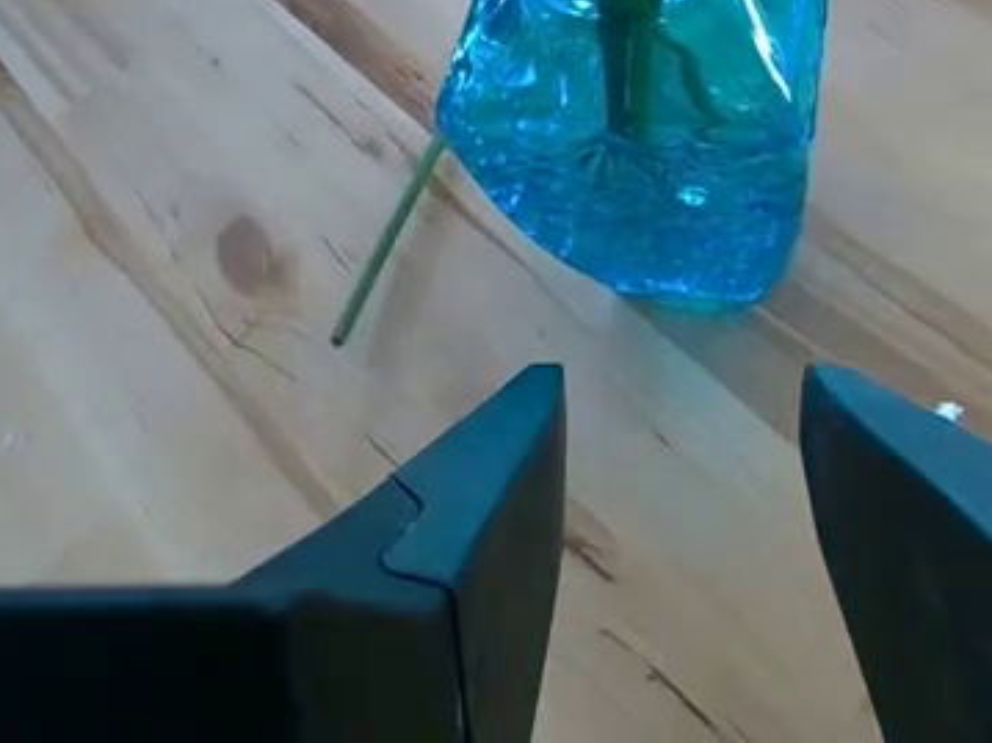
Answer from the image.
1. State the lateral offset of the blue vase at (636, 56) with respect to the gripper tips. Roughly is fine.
6 millimetres to the left
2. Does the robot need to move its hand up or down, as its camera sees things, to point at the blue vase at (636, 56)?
Up
